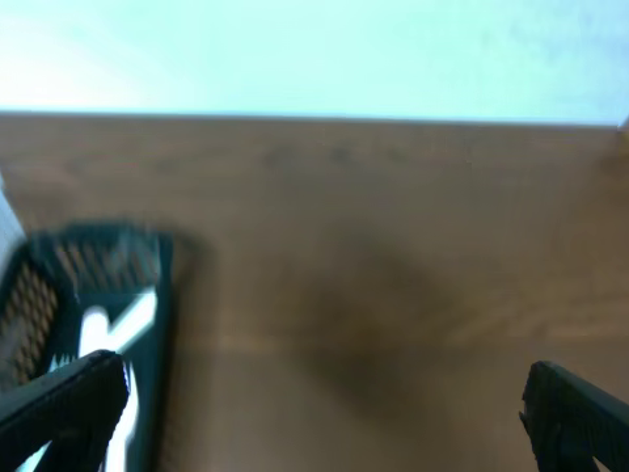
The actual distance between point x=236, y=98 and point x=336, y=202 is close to 20.3 cm.
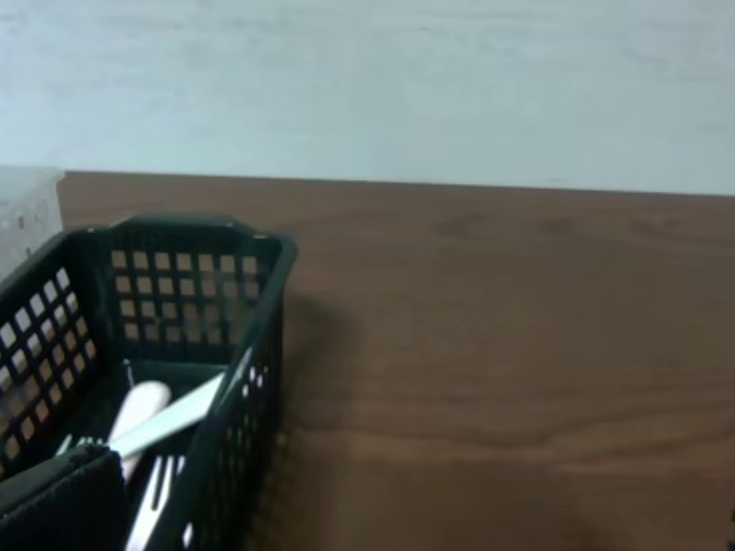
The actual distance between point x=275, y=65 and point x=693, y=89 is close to 36.2 cm.
